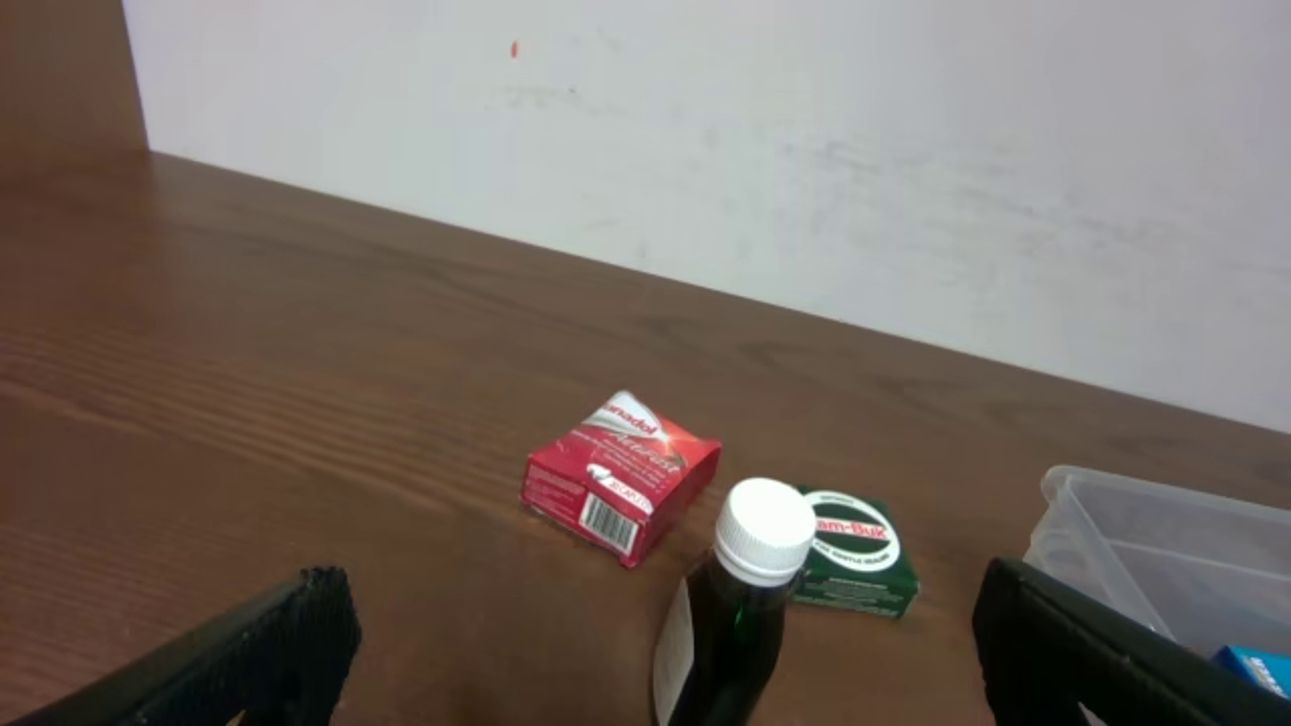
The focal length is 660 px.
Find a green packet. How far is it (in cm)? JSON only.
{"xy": [858, 577], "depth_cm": 31.5}
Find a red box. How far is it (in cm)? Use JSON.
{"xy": [620, 474], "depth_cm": 31.9}
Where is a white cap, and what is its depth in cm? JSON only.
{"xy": [769, 517], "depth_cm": 20.4}
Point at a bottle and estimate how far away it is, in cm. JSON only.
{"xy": [723, 626], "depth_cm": 21.4}
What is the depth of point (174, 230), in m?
0.509
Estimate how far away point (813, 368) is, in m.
0.535
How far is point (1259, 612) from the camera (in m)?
0.318
